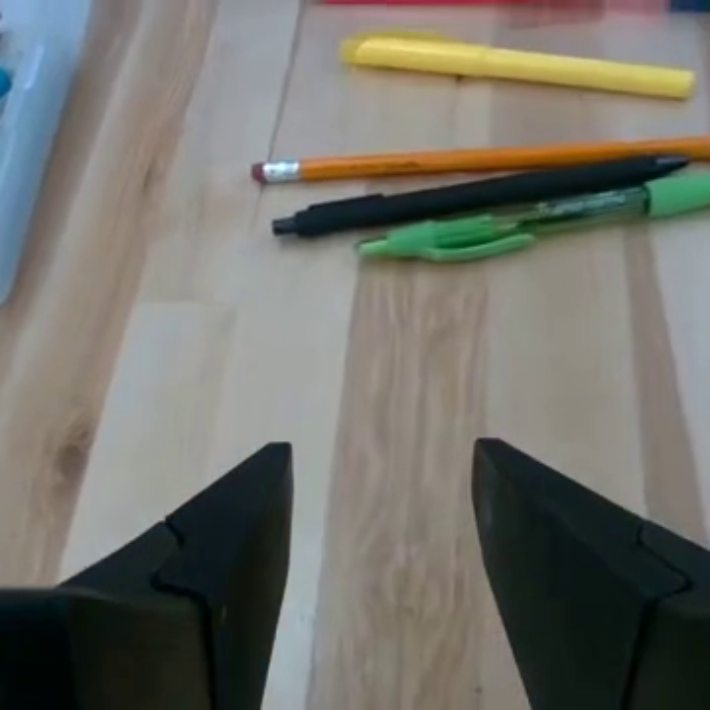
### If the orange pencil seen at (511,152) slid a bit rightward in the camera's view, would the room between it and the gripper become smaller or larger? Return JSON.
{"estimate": "larger"}

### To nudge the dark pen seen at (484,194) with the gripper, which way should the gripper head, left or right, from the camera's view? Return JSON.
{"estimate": "right"}

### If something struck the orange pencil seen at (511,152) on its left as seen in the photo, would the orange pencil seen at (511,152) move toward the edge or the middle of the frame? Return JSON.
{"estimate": "the edge"}

